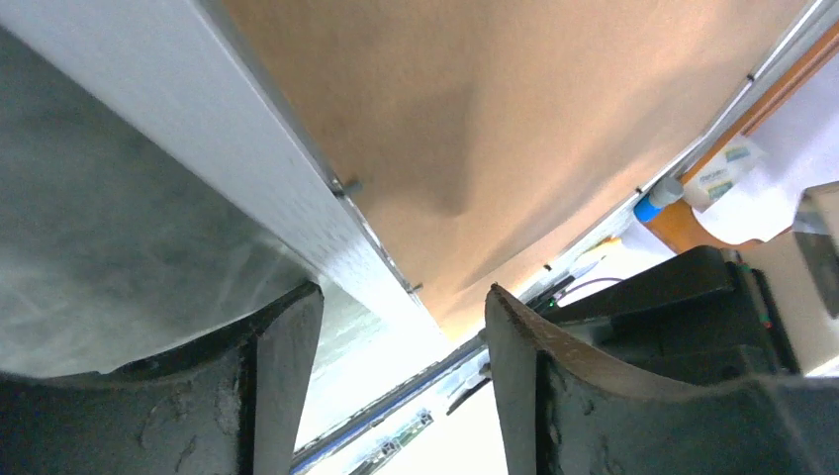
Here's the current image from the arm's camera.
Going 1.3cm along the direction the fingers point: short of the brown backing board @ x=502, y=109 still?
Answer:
Yes.
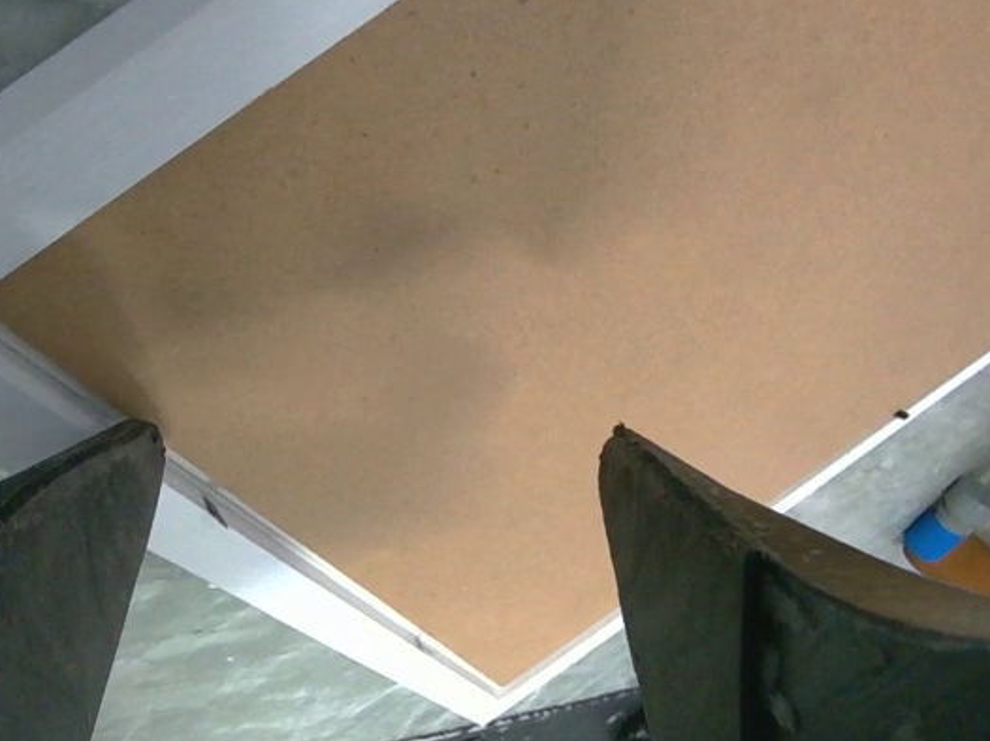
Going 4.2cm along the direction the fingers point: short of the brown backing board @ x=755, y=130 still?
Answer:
Yes.
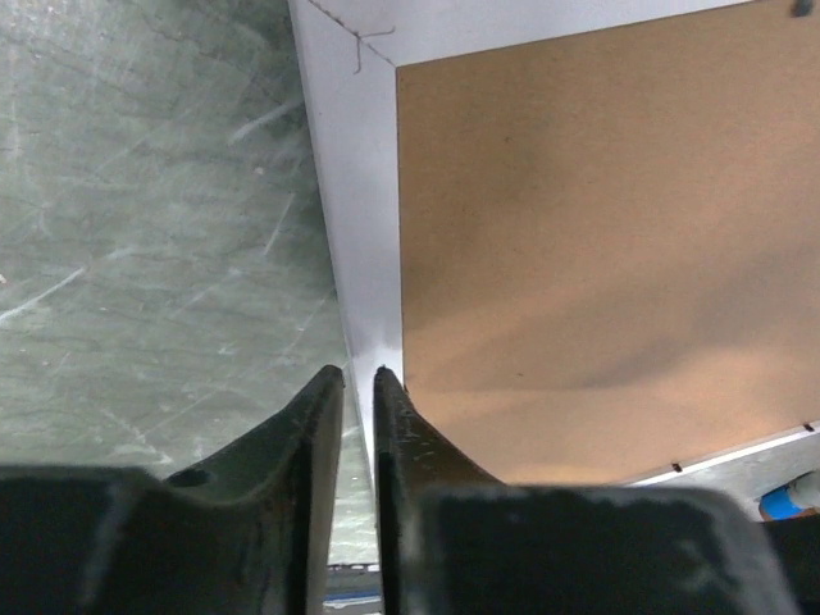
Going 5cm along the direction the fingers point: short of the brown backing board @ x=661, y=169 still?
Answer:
No.
